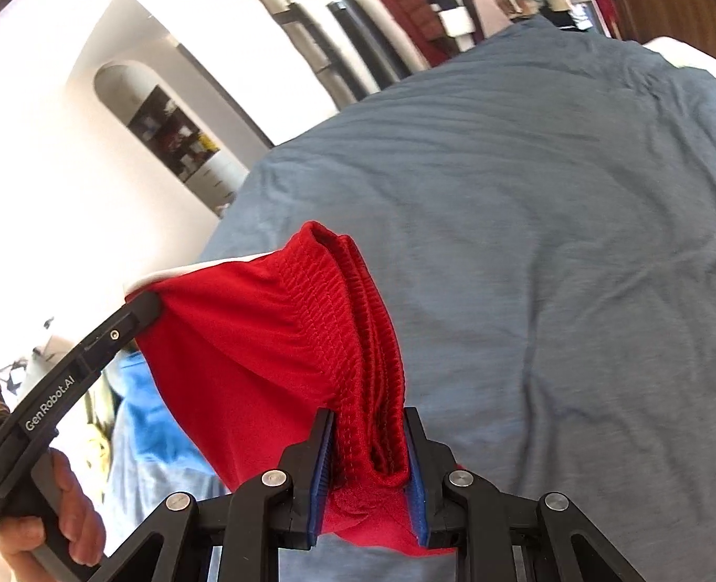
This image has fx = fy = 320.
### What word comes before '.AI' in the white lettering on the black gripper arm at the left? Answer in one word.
GenRobot

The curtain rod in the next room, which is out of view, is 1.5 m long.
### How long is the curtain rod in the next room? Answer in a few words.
1.5 m long

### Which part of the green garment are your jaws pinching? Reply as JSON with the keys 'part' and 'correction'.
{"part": "the gathered, stitched band", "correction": "the garment is red, not green"}

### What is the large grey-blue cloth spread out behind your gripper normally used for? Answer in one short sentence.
It is normally used to cover a bed.

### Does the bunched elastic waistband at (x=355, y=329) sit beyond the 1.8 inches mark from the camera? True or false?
true

